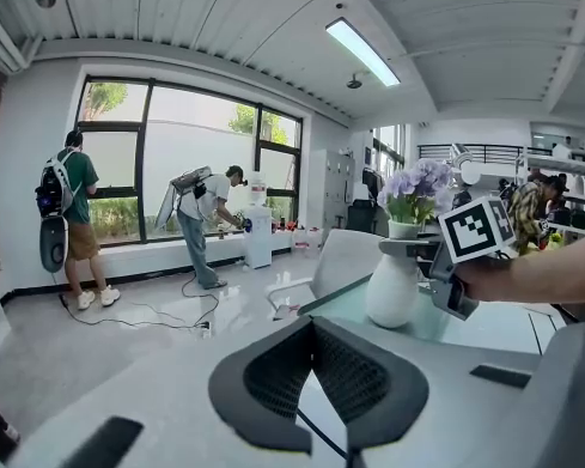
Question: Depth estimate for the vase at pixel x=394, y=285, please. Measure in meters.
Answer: 0.3 metres from the camera.

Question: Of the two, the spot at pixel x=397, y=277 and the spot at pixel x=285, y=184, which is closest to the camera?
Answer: Pretty sure it's the spot at pixel x=397, y=277.

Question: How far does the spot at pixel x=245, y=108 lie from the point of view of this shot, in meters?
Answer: Its depth is about 2.5 metres.

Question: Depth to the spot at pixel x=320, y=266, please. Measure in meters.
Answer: Approximately 1.0 metres.

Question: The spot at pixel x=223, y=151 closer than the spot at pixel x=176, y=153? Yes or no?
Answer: No

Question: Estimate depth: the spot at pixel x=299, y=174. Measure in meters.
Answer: Somewhere near 3.4 metres.

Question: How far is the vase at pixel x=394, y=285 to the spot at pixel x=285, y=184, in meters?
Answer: That's roughly 3.2 metres.

